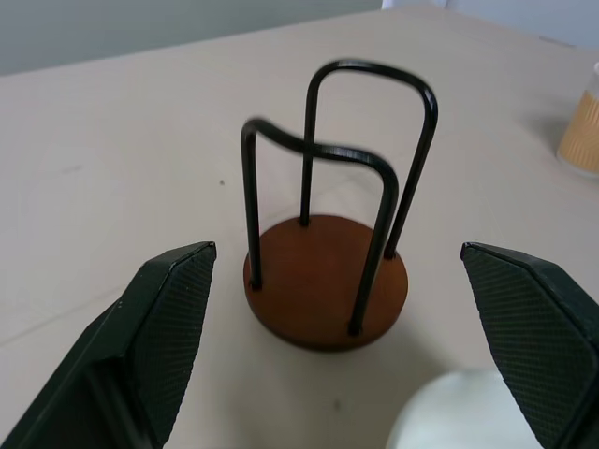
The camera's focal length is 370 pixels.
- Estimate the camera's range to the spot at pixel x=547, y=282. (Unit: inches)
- 2.8 in
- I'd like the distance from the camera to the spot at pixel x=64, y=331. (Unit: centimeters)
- 20.9 cm
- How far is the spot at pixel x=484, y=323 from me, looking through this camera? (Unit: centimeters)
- 9.3 cm
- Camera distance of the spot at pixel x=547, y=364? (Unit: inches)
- 2.7 in
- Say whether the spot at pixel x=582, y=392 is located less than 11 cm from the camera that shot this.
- Yep
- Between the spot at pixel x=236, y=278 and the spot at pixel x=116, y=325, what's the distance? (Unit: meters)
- 0.176 m
